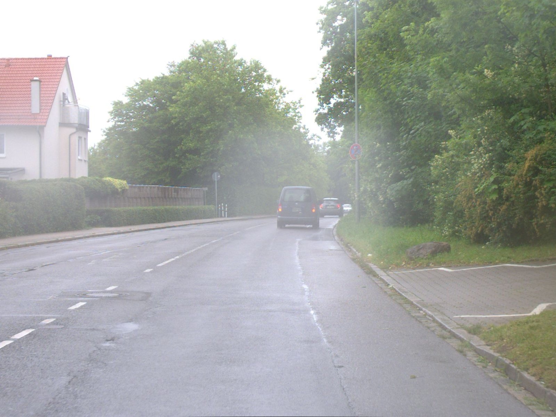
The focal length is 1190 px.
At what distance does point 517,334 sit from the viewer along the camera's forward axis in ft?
39.4

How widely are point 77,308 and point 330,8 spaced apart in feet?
193

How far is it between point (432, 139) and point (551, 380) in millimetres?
23380

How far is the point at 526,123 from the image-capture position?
75.3ft

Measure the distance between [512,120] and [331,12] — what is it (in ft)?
156

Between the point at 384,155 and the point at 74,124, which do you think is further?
the point at 74,124

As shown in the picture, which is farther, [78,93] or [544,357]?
[78,93]

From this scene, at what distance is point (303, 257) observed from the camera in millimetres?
27839

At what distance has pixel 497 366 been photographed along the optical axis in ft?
35.0

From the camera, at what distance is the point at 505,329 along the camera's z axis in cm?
1293

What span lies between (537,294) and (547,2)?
20.7ft

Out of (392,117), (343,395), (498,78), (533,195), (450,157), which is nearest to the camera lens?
(343,395)

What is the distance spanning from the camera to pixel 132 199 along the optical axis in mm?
61066

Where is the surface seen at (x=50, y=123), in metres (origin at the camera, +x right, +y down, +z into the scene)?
(-12.81, -4.77, 67.13)

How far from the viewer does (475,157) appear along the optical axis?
2634 cm

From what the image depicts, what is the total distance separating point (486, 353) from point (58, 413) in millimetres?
4642

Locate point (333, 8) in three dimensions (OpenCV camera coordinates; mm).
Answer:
(3365, -11957, 71807)

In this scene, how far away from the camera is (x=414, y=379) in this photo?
9846 millimetres

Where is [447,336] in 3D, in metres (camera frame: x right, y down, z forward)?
(1.82, 1.37, 12.76)

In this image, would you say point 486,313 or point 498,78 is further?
point 498,78

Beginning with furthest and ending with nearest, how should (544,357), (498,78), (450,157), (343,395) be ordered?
(450,157)
(498,78)
(544,357)
(343,395)

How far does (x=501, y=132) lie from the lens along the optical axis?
24303 millimetres

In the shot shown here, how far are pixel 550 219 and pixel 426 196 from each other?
10.2 metres
